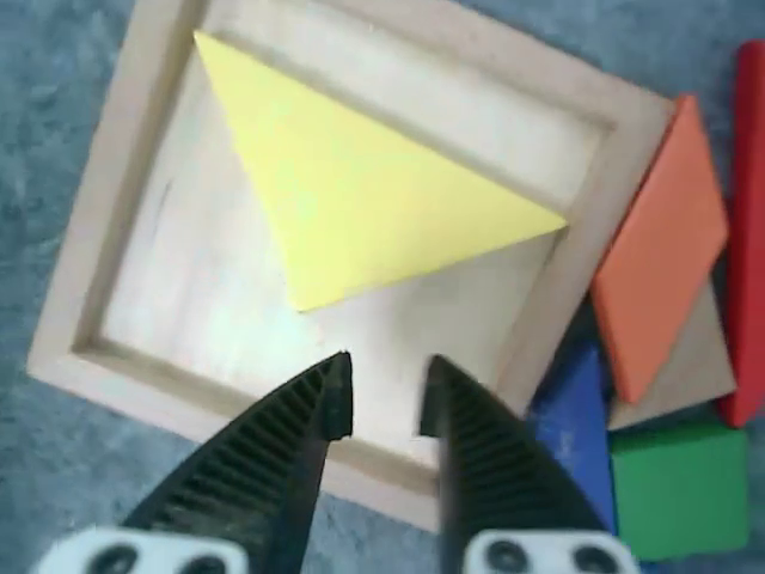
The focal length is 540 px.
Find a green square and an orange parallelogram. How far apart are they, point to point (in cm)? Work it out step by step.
Green square: pixel (681, 490), depth ≈ 14.8 cm
Orange parallelogram: pixel (658, 264), depth ≈ 13.3 cm
Gap across the image ≈ 6.3 cm
Depth gap = 14.8 - 13.3 = 1.5 cm
Total distance = √(gap across the image² + depth gap²) = √(6.3² + 1.5²) = 6.5 cm
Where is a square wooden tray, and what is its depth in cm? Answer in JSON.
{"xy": [111, 203], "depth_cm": 14.0}
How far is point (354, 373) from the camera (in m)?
0.148
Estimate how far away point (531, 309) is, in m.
0.137
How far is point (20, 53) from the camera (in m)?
0.136
